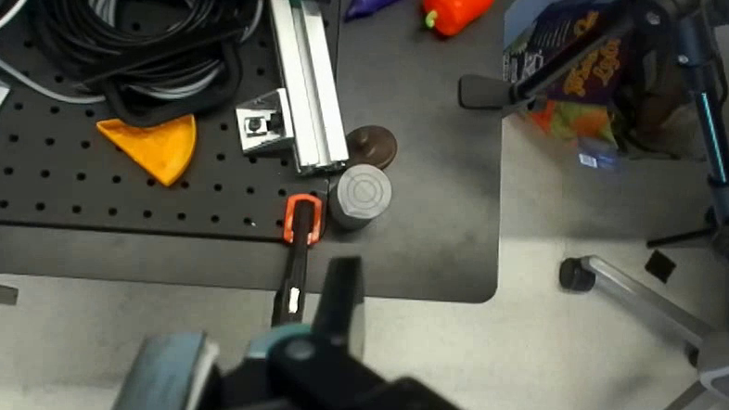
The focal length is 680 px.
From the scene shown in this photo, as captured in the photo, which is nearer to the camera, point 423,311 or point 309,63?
point 309,63

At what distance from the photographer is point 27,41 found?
0.545 metres

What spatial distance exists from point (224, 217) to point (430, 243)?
172 millimetres

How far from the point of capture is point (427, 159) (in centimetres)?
59.7

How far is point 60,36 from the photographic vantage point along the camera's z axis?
1.720ft

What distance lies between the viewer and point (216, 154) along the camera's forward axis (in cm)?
55.6

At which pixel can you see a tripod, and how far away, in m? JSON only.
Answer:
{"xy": [707, 123], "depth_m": 0.448}

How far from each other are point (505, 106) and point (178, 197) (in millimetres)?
293

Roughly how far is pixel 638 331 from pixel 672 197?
315 mm

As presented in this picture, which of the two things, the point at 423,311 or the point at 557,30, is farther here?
the point at 423,311

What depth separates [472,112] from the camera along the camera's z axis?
611 mm

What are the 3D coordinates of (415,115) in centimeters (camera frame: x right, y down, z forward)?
(4.6, -7.9, 60.1)

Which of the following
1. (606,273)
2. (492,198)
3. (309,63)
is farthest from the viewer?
(606,273)

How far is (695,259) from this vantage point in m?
1.438

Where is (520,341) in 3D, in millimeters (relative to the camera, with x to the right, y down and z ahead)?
(321, 281, 1368)

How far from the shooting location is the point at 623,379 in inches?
54.60

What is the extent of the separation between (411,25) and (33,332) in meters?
0.923

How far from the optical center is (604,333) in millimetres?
1397
